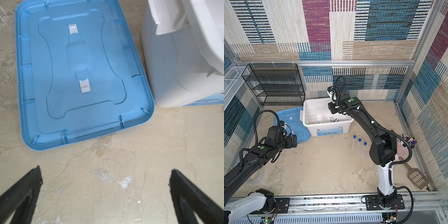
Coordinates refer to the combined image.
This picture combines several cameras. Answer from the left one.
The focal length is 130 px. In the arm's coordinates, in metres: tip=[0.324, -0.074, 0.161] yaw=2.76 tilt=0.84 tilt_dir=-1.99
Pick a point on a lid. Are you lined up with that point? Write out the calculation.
Lid: pixel (83, 69)
Going straight down, the gripper lands at: (100, 165)
Error right in the image ≈ -0.037 m
Error up in the image ≈ 0.173 m
Image right, in the arm's axes = (cos(yaw), sin(yaw)) = (cos(2.76), sin(2.76)) = (-0.928, 0.372)
Image up, in the arm's axes = (-sin(yaw), cos(yaw)) = (-0.372, -0.928)
Move = error right × image right + error up × image up = -0.037 × (-0.928, 0.372) + 0.173 × (-0.372, -0.928) = (-0.030, -0.174) m
New position = tip + move = (0.324, -0.074) + (-0.030, -0.174) = (0.294, -0.248) m
Distance to move = √((-0.030)² + (-0.174)²) = 0.177 m
Lined up (within 0.02 m)? 0.177 ≥ 0.02, so no
